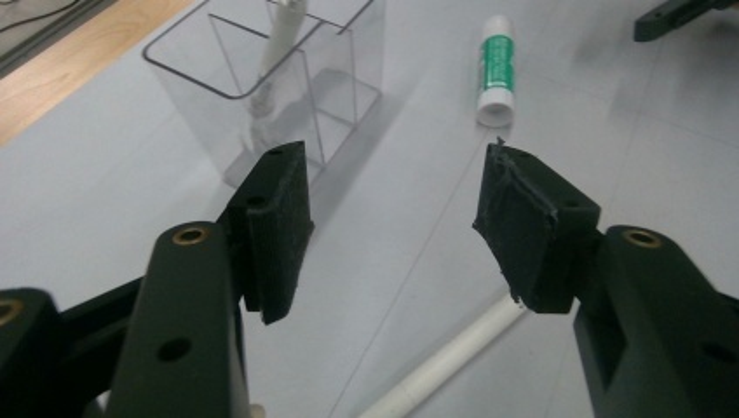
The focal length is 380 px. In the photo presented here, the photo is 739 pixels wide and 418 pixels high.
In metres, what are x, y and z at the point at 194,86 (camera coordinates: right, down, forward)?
(-0.075, -0.052, 0.161)

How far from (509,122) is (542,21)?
0.423ft

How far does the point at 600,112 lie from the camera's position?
0.281 meters

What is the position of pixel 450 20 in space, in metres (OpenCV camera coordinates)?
(0.072, -0.169, 0.336)

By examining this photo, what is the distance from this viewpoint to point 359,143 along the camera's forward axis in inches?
10.58

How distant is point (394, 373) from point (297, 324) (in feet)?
0.192

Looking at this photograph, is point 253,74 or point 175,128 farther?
point 175,128

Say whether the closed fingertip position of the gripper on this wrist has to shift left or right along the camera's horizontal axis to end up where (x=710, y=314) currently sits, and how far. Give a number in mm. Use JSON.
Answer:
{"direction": "right", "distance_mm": 49}

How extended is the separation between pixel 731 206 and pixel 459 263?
18.2 cm

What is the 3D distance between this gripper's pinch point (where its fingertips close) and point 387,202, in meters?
0.137

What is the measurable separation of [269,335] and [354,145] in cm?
13.7

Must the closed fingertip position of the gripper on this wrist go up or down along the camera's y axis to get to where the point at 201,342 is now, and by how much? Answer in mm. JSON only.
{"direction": "down", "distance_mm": 24}

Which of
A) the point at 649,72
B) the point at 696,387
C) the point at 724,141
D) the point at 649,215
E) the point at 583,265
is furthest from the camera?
the point at 649,72

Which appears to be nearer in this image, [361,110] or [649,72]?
[361,110]

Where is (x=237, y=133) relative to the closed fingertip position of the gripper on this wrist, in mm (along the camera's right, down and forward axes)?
(-66, -31, 69)

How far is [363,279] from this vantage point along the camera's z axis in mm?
220

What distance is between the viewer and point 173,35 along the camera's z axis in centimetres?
17.8

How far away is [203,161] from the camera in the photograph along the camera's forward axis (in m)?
0.264

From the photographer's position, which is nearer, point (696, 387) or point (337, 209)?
point (696, 387)

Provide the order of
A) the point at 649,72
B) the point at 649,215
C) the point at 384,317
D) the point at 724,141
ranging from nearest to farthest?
the point at 384,317 < the point at 649,215 < the point at 724,141 < the point at 649,72

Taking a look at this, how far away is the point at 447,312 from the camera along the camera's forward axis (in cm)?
21.0

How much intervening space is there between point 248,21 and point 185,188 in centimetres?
11.5

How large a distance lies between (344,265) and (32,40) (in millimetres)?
1663

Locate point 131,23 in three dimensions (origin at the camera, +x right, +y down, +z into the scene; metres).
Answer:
(-0.235, -0.183, 0.370)

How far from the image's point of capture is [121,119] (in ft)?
0.931

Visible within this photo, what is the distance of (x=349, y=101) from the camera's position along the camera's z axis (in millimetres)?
245

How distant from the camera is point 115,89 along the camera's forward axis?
0.298 metres
